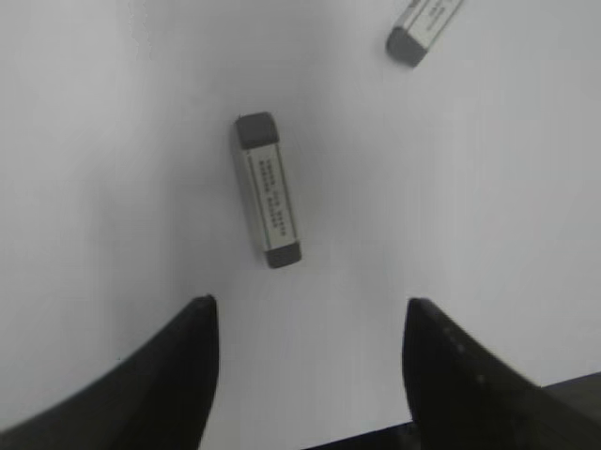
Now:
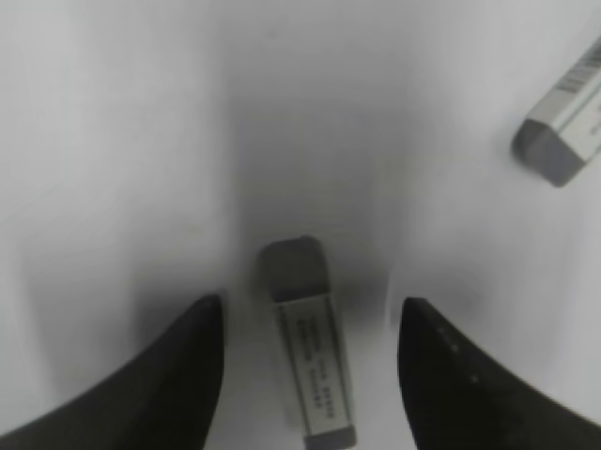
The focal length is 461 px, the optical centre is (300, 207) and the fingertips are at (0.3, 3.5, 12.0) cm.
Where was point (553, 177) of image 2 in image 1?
[410, 61]
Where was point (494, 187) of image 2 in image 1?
[377, 75]
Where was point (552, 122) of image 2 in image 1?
[404, 24]
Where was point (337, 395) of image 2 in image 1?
[287, 217]
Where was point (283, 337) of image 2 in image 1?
[250, 173]
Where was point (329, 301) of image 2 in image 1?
[278, 148]
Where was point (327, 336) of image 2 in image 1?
[278, 173]
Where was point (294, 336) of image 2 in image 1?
[257, 172]
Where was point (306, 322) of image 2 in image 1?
[264, 163]
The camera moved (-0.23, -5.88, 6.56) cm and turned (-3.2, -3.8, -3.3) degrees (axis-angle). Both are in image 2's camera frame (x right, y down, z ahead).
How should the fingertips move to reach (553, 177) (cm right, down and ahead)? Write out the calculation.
In image 1: (410, 61)
Lens distortion: small
Without the rotation = (410, 61) rotated by (3.2, 3.8, 3.3) degrees = (455, 37)
Disparity in y = 37 − 177 = -140 px
Pixels from centre = 37 − 207 = -170 px
Depth = (focal length × move down − pixels from centre × move ahead) ÷ disparity = (461 × (-5.88) − (-170) × 6.56) ÷ (-140) = (-2710.68 − (-1115.2)) ÷ (-140) = -1595.48 ÷ (-140) = 11.4 cm
Right of the camera = (x − centre x) × depth ÷ focal length = (553 − 300) × 11.4 ÷ 461 = 6.3 cm
Down from the camera = (y − centre y) × depth ÷ focal length = (177 − 207) × 11.4 ÷ 461 = -0.7 cm
From the fingertips = (right, down, depth) − fingertips = (6.3, -0.7, 11.4) − (0.3, 3.5, 12.0) = (6.0, -4.2, -0.6) cm
Between the fingers? no
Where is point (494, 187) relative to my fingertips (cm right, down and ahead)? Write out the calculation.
In image 1: (377, 75)
Lens distortion: small
Without the rotation = (377, 75) rotated by (3.2, 3.8, 3.3) degrees = (419, 50)
Disparity in y = 50 − 187 = -137 px
Pixels from centre = 50 − 207 = -157 px
Depth = (focal length × move down − pixels from centre × move ahead) ÷ disparity = (461 × (-5.88) − (-157) × 6.56) ÷ (-137) = (-2710.68 − (-1029.92)) ÷ (-137) = -1680.76 ÷ (-137) = 12.3 cm
Right of the camera = (x − centre x) × depth ÷ focal length = (494 − 300) × 12.3 ÷ 461 = 5.2 cm
Down from the camera = (y − centre y) × depth ÷ focal length = (187 − 207) × 12.3 ÷ 461 = -0.5 cm
From the fingertips = (right, down, depth) − fingertips = (5.2, -0.5, 12.3) − (0.3, 3.5, 12.0) = (4.9, -4.0, 0.3) cm
Between the fingers? no
